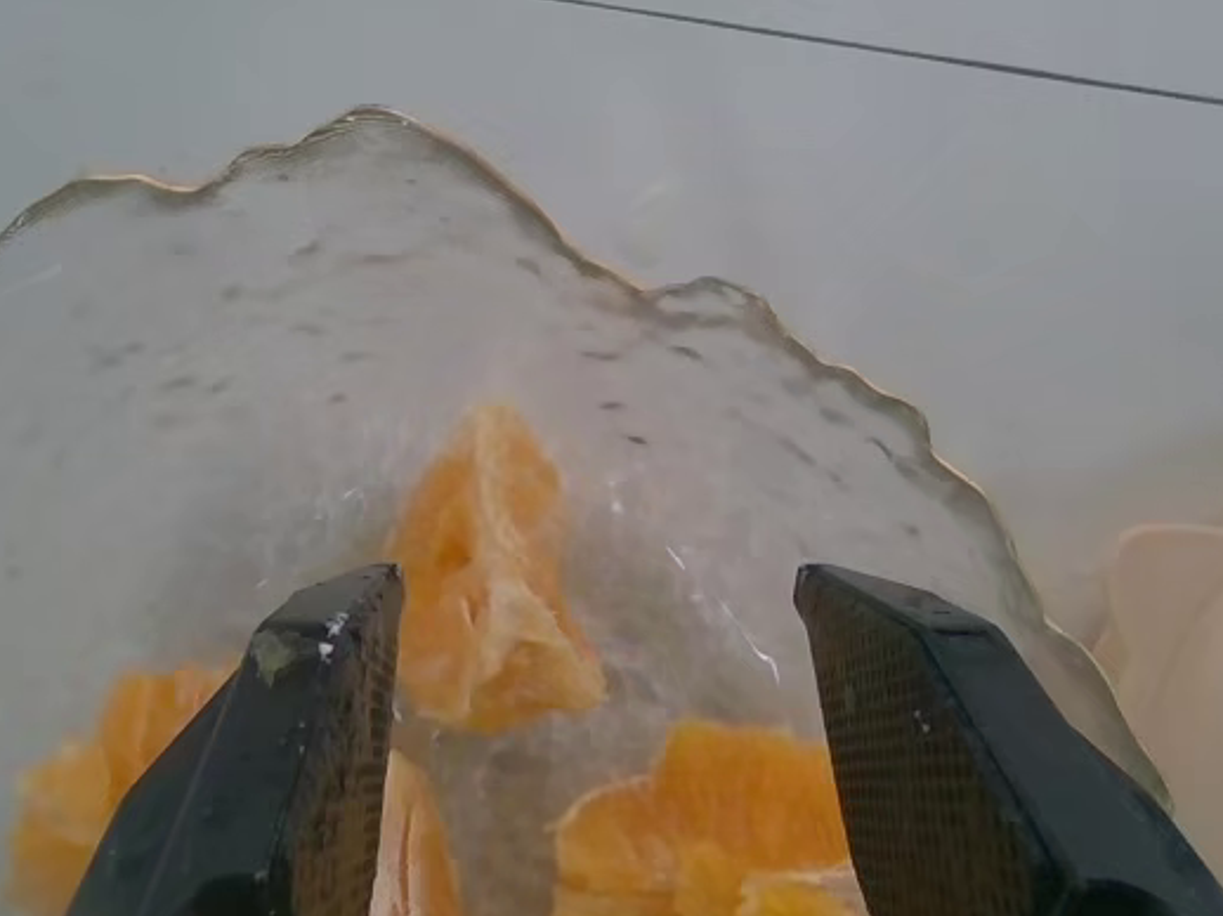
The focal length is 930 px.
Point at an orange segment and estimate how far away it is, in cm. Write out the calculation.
Position in the image: (496, 655)
Opposite edges: (450, 446), (511, 725)
Size in the image = √((511 - 450)² + (725 - 446)²) = 286 px
True size ≈ 4.9 cm
Distance = focal length × true size / size in the image = 930 × 4.9 / 286 = 15.9 cm
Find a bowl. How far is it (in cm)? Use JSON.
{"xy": [171, 407], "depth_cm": 16.7}
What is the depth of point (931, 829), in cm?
7.3
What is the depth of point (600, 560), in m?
0.167
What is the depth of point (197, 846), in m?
0.060
